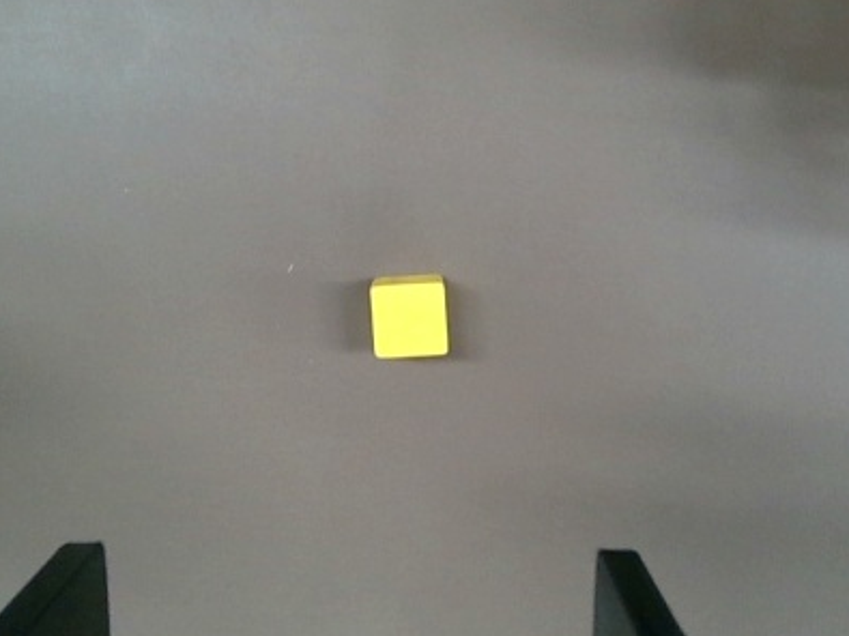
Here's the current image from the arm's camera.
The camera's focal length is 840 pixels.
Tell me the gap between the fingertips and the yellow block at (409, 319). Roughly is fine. 399 mm
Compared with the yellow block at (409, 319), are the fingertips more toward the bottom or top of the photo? bottom
